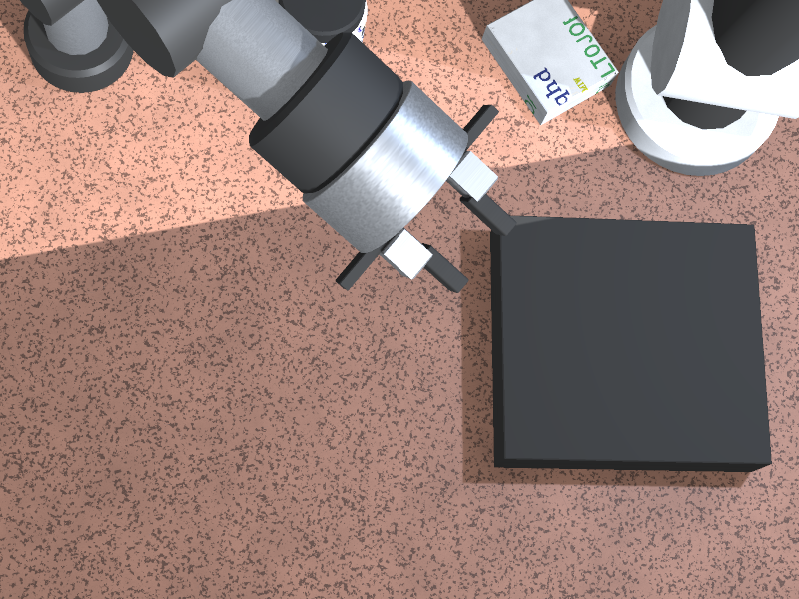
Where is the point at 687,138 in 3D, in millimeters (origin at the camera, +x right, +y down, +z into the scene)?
(222, -124, 1031)

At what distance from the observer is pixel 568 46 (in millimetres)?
1050

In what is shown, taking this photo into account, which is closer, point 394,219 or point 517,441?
point 394,219

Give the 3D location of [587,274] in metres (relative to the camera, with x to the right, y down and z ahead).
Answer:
(0.138, -0.019, 0.984)

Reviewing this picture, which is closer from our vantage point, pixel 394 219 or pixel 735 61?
pixel 394 219

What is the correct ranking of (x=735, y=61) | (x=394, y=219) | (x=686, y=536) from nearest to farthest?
(x=394, y=219) → (x=735, y=61) → (x=686, y=536)

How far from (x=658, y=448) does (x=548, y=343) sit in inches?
4.24

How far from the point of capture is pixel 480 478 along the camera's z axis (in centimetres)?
97.8

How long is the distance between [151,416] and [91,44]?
278 mm

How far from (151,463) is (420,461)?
0.636ft

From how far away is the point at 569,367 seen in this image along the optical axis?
3.159 ft

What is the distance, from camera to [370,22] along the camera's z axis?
106.6 cm

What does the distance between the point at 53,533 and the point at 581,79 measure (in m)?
0.521

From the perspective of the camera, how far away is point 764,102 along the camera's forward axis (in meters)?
0.954

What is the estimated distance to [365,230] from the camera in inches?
25.28

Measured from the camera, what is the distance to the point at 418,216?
102.7 cm

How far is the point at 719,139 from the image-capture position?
1.033 m
